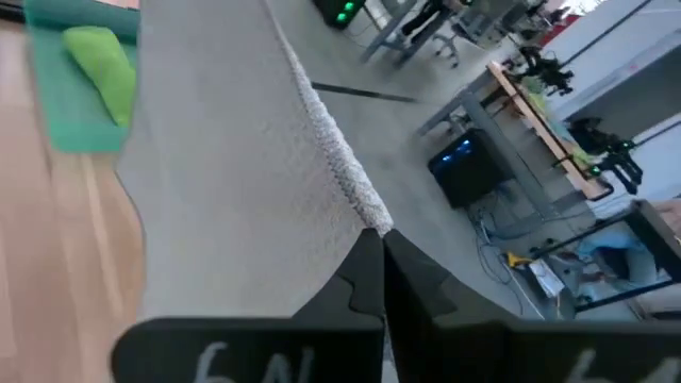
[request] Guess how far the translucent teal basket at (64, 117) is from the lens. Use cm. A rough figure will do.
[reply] 48
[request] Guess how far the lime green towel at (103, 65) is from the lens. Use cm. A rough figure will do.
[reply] 52
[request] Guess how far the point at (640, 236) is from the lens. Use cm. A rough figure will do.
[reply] 245
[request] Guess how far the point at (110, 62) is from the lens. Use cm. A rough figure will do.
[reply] 52
